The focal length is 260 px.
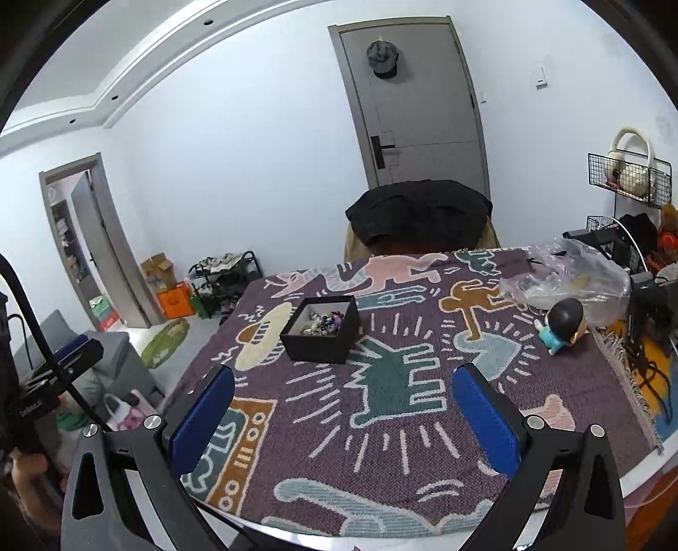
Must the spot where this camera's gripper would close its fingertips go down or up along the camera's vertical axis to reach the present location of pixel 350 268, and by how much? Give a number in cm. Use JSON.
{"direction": "up", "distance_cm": 9.8}

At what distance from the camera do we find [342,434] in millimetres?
301

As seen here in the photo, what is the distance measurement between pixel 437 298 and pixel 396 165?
4.736 ft

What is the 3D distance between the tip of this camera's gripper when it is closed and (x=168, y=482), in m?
0.100

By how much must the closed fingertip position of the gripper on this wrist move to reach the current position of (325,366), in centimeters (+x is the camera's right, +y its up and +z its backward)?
(-3.1, -8.7, -29.0)

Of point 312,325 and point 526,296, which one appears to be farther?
point 312,325

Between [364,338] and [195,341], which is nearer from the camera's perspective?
[364,338]

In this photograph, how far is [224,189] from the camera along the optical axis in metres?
1.843

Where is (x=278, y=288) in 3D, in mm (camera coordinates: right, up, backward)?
(-180, 9, -717)

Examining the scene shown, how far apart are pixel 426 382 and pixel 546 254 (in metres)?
0.362

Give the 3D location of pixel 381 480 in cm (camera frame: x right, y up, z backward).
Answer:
(4.3, -21.0, -23.3)

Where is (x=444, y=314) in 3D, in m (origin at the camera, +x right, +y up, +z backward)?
(0.190, -0.043, -0.462)

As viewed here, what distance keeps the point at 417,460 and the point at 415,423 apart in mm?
52

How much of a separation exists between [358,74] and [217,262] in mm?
1798

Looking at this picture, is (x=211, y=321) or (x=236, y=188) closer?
(x=236, y=188)

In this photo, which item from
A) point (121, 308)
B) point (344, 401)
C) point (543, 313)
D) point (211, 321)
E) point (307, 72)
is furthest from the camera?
point (121, 308)

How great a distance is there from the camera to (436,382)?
0.337 metres

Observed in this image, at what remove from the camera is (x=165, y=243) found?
216.4 centimetres

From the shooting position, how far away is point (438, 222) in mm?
782

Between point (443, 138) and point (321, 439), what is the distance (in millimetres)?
1864

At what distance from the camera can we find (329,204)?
184.9 centimetres

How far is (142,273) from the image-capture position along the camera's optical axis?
2217mm

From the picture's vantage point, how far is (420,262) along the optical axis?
658 millimetres

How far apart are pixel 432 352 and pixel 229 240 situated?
2.092 m

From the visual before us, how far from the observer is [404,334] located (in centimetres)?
44.4

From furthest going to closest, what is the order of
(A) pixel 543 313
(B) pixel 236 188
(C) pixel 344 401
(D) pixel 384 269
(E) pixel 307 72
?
(B) pixel 236 188, (E) pixel 307 72, (D) pixel 384 269, (A) pixel 543 313, (C) pixel 344 401

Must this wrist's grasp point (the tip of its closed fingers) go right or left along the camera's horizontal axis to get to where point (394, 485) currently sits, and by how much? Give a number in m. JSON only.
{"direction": "right", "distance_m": 0.055}
